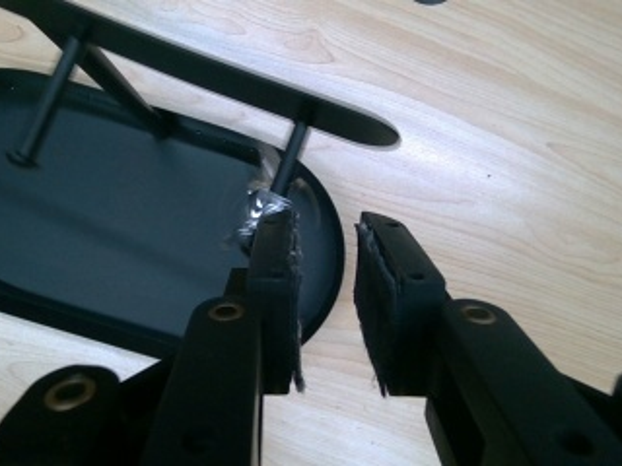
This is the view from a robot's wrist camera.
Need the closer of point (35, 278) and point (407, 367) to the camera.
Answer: Point (407, 367).
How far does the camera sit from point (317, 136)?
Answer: About 0.309 m.
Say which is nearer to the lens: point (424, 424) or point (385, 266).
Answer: Point (385, 266).
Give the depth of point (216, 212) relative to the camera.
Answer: About 0.298 m.
